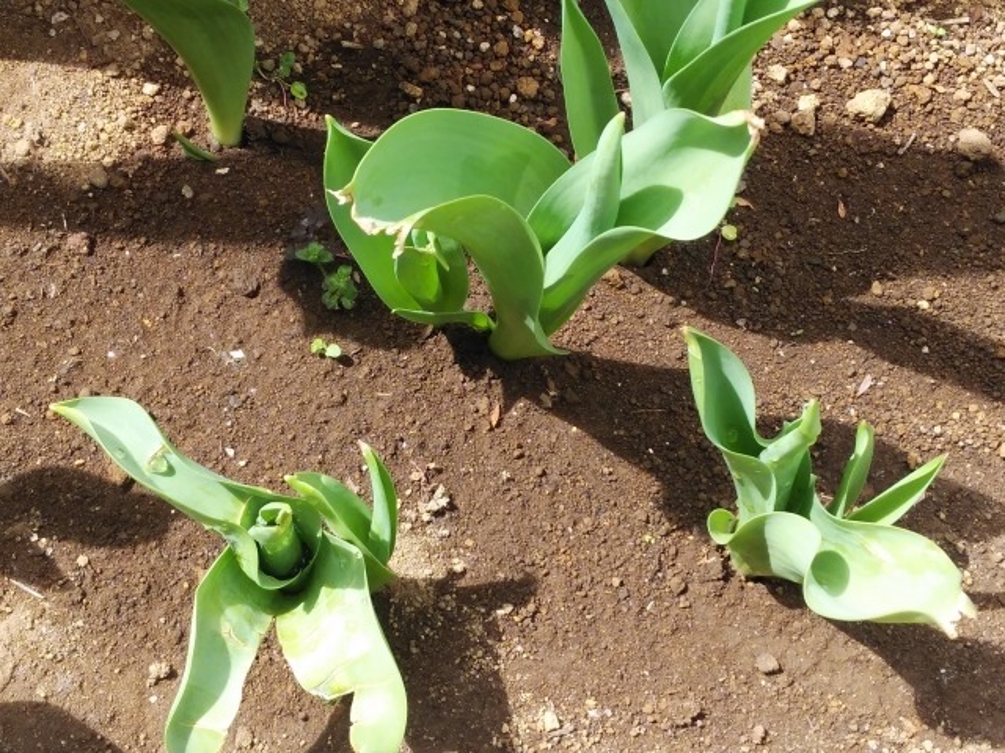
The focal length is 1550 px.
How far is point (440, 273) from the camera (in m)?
0.78
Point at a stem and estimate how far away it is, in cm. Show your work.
Position in the image: (277, 540)
Edge pixels: (269, 502), (285, 576)
Span in pixels = √((285 - 269)² + (576 - 502)²) = 76 px
Actual span ≈ 3.4 cm
Distance from the camera = focal length × actual span / span in pixels = 1550 × 3.4 / 76 = 69.3 cm
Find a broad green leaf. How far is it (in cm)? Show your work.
Position in the image: (449, 167)
Edge pixels: (339, 192), (561, 152)
Span in pixels = √((561 - 339)² + (192 - 152)²) = 226 px
Actual span ≈ 10.1 cm
Distance from the camera = focal length × actual span / span in pixels = 1550 × 10.1 / 226 = 69.3 cm
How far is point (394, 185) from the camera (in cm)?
67.3
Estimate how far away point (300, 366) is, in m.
0.85
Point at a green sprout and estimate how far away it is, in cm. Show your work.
Position in the image: (814, 526)
Edge pixels: (685, 338), (955, 636)
Span in pixels = √((955 - 685)² + (636 - 338)²) = 402 px
Actual span ≈ 18.4 cm
Distance from the camera = focal length × actual span / span in pixels = 1550 × 18.4 / 402 = 70.9 cm
